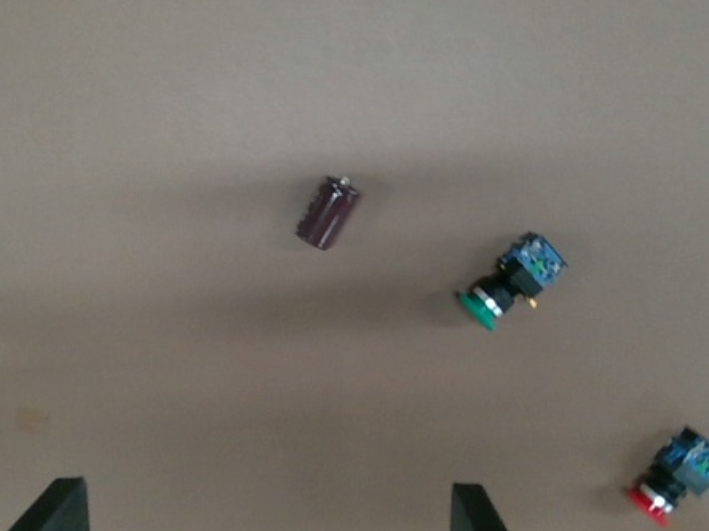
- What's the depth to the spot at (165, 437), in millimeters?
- 527 millimeters
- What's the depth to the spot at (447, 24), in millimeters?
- 459 millimeters
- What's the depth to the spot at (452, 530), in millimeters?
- 150 millimeters
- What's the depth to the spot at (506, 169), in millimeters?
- 483 millimeters
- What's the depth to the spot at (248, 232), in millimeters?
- 489 millimeters
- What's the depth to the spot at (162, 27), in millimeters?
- 455 millimeters
